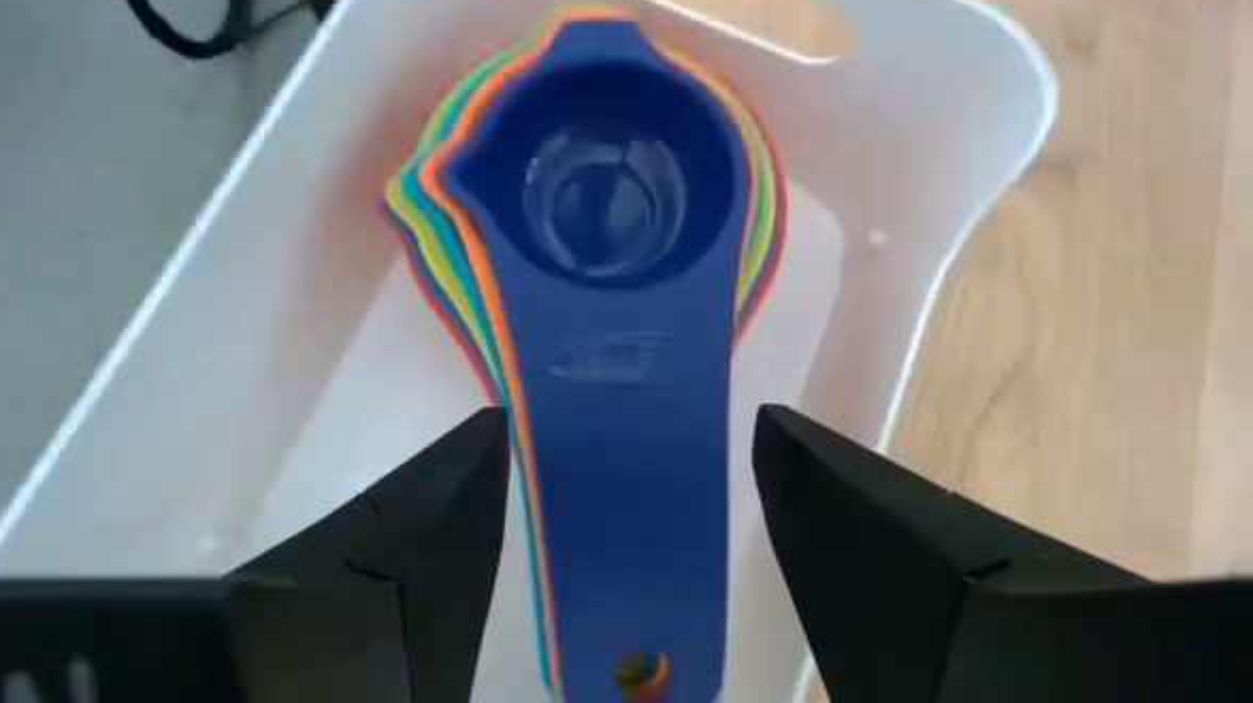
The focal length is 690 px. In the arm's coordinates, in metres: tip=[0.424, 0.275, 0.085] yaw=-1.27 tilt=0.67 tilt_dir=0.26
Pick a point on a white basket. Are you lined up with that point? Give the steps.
White basket: pixel (284, 375)
Going straight down, the gripper lands at: (634, 454)
Error right in the image ≈ -0.086 m
Error up in the image ≈ 0.028 m
Image right, in the arm's axes = (cos(yaw), sin(yaw)) = (cos(-1.27), sin(-1.27)) = (0.296, -0.955)
Image up, in the arm's axes = (-sin(yaw), cos(yaw)) = (0.955, 0.296)
Move = error right × image right + error up × image up = -0.086 × (0.296, -0.955) + 0.028 × (0.955, 0.296) = (0.001, 0.090) m
New position = tip + move = (0.424, 0.275) + (0.001, 0.090) = (0.425, 0.365) m
Length of the move = √(0.001² + 0.090²) = 0.090 m
Lined up (within 0.02 m)? 0.090 ≥ 0.02, so no
